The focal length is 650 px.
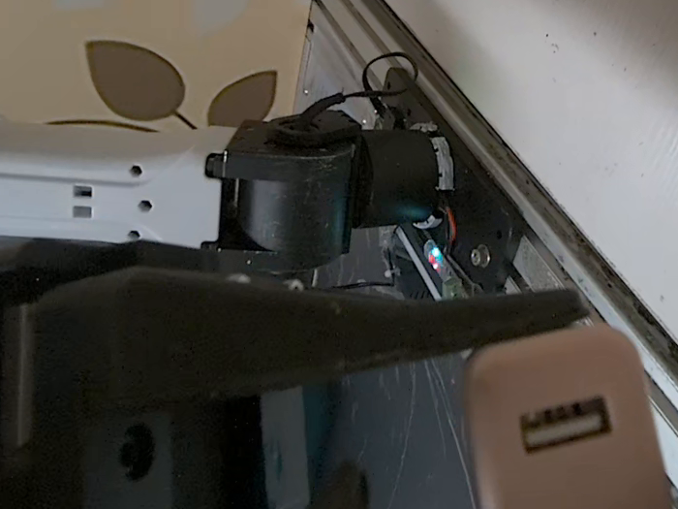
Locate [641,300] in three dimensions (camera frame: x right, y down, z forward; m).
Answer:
(0.146, 0.023, 0.299)

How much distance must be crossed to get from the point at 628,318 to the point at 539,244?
0.07 metres

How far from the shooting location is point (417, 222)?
46.0 cm

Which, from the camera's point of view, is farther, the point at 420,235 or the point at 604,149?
the point at 420,235

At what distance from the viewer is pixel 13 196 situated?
0.40 metres

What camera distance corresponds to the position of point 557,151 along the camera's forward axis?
344 mm

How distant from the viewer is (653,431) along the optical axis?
8.5 cm

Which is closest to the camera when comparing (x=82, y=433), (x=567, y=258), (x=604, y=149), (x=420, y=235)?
(x=82, y=433)

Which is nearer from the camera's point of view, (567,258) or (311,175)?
(567,258)

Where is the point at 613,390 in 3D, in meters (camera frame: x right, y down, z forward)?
(0.038, 0.018, 0.087)

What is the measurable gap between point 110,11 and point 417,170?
1.208 ft

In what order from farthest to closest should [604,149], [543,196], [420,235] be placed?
[420,235] > [543,196] > [604,149]

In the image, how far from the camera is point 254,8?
676 millimetres

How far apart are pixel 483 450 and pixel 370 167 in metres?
0.34

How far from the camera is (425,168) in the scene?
43.2 centimetres

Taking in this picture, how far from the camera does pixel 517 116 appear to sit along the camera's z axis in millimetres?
374

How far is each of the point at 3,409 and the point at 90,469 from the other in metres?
0.02

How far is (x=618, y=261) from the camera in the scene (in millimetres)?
310

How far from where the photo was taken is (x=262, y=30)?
695 mm

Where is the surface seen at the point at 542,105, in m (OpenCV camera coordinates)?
(0.116, -0.078, 0.351)

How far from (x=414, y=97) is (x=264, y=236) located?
0.505 ft

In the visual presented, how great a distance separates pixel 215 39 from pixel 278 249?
1.176ft
